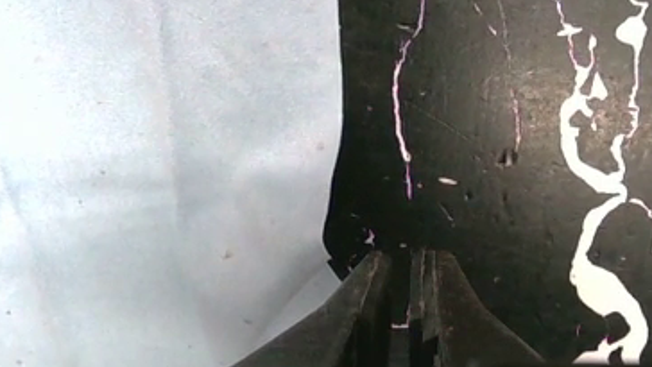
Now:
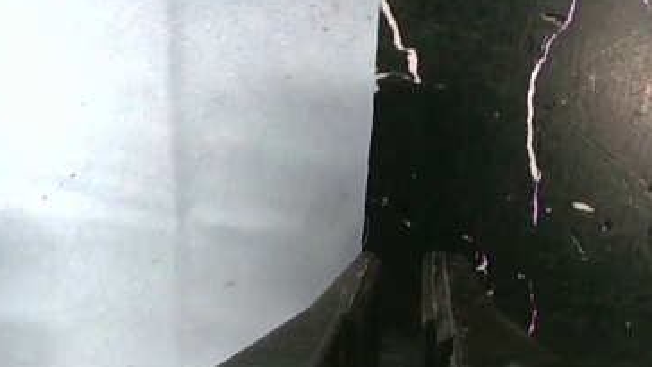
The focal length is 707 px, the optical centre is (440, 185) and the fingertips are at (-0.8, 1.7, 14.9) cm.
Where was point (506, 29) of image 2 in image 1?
[369, 38]
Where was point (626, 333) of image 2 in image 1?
[495, 288]
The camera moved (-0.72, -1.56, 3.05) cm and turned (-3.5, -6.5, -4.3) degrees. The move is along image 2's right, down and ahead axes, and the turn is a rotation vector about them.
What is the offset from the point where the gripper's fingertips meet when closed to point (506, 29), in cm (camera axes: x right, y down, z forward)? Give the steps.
Match in image 1: (369, 38)
Lens distortion: small
Without the rotation = (369, 38) rotated by (3.5, 6.5, 4.3) degrees = (462, -9)
Shift in x = 462 - 506 = -44 px
Pixels from centre = 462 - 440 = 22 px
Depth = (focal length × move right - pixels from centre × move ahead) / shift = (707 × (-0.72) - 22 × 3.05) / (-44) = (-509.04 - 67.1) / (-44) = -576.14 / (-44) = 13.1 cm
Right of the camera = (x - centre x) × depth / focal length = (506 - 440) × 13.1 / 707 = 1.2 cm
Down from the camera = (y - centre y) × depth / focal length = (29 - 185) × 13.1 / 707 = -2.9 cm
From the fingertips = (right, down, depth) - fingertips = (1.2, -2.9, 13.1) - (-0.8, 1.7, 14.9) = (2.0, -4.6, -1.8) cm
Would the fingertips close on that exact spot? no
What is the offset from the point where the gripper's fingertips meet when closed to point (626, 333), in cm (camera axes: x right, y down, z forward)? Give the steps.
Match in image 1: (495, 288)
Lens distortion: small
Without the rotation = (495, 288) rotated by (3.5, 6.5, 4.3) degrees = (570, 252)
Shift in y = 252 - 333 = -81 px
Pixels from centre = 252 - 185 = 67 px
Depth = (focal length × move down - pixels from centre × move ahead) / shift = (707 × (-1.56) - 67 × 3.05) / (-81) = (-1102.92 - 204.35) / (-81) = -1307.27 / (-81) = 16.1 cm
Right of the camera = (x - centre x) × depth / focal length = (626 - 440) × 16.1 / 707 = 4.2 cm
Down from the camera = (y - centre y) × depth / focal length = (333 - 185) × 16.1 / 707 = 3.4 cm
From the fingertips = (right, down, depth) - fingertips = (4.2, 3.4, 16.1) - (-0.8, 1.7, 14.9) = (5.0, 1.7, 1.2) cm
Would the fingertips close on that exact spot? no
